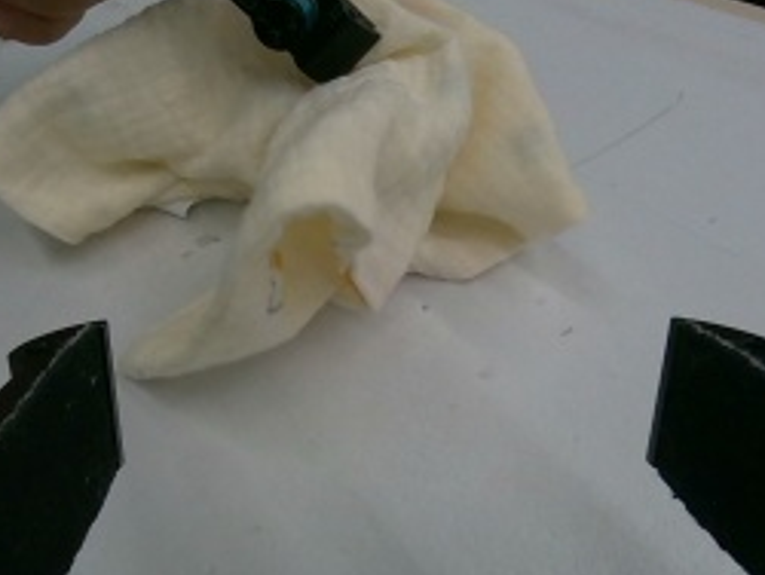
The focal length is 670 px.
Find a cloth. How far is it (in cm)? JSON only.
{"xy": [325, 160], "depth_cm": 16.3}
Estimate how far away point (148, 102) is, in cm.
22.4
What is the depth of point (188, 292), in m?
0.222
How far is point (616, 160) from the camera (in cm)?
27.2
